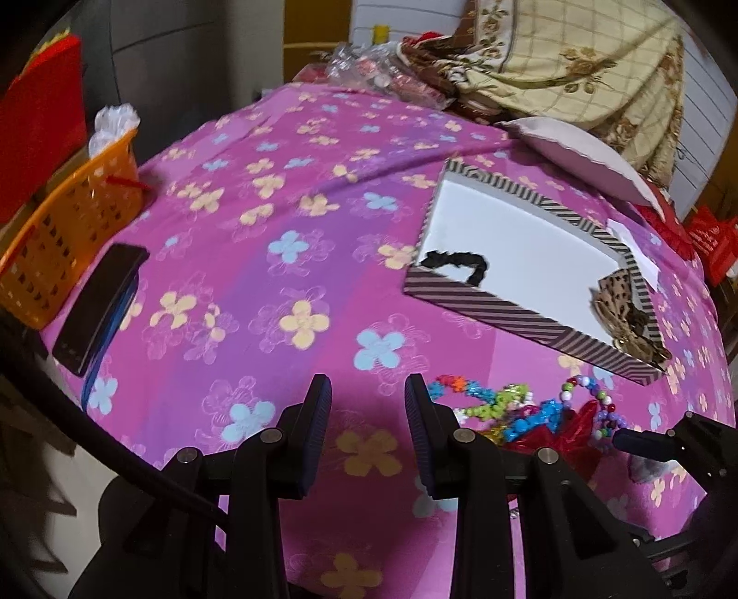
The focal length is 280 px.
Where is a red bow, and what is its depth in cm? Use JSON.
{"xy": [572, 439], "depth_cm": 15.7}
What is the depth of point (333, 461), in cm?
16.6
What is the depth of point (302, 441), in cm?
7.7
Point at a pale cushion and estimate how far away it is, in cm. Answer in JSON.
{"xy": [562, 142], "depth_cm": 38.3}
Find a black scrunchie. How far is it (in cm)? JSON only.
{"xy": [434, 258], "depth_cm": 26.3}
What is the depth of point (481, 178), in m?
0.343
